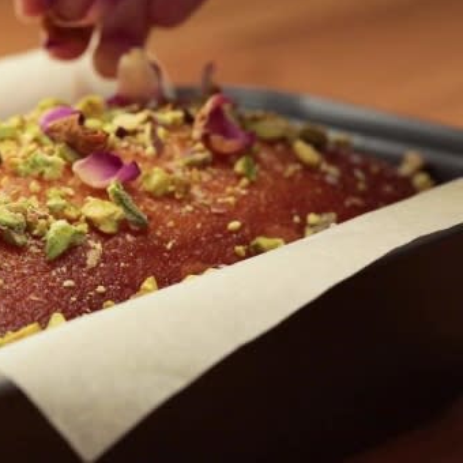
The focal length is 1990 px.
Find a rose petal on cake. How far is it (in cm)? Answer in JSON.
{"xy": [104, 169], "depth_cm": 50.5}
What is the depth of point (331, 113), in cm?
61.2
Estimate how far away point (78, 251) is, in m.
0.478
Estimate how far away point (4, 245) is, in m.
0.473
